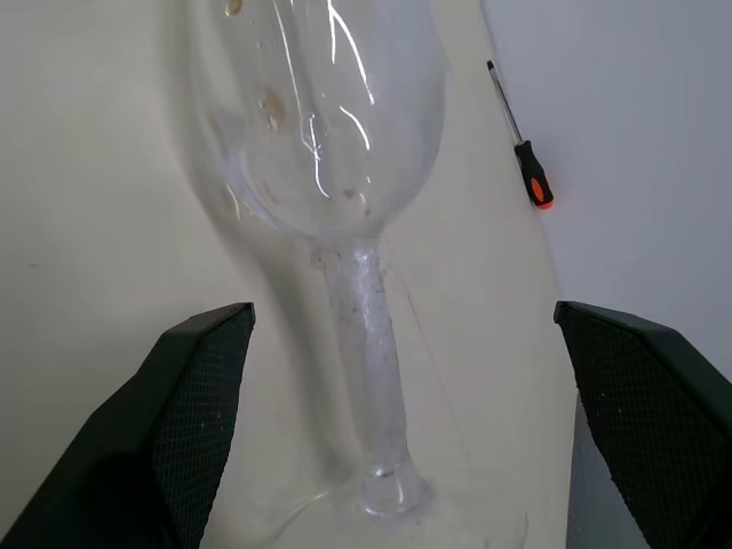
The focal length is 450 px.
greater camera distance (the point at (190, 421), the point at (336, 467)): point at (336, 467)
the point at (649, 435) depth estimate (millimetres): 70
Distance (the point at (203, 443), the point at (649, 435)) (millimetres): 71
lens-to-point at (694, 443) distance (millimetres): 62
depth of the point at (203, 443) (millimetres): 73
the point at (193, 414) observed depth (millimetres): 69
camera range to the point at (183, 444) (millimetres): 66
